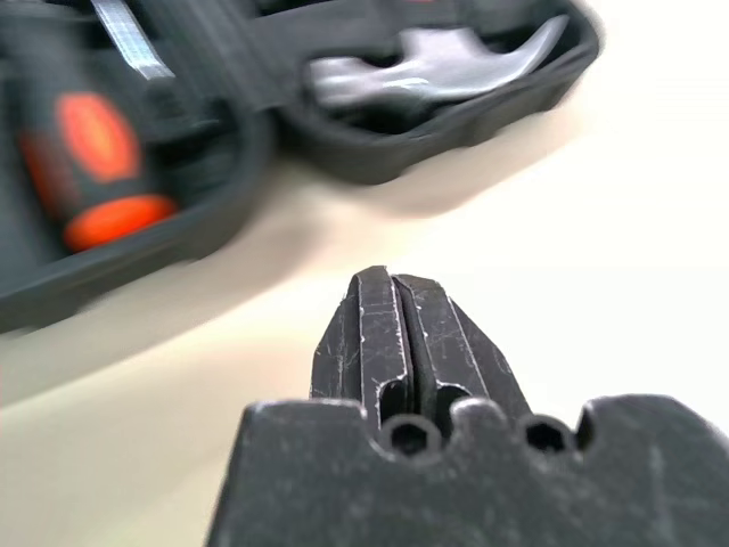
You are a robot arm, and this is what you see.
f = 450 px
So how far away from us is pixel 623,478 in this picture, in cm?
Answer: 4.6 cm
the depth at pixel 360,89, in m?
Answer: 0.155 m
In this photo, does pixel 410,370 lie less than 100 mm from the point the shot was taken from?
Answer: yes
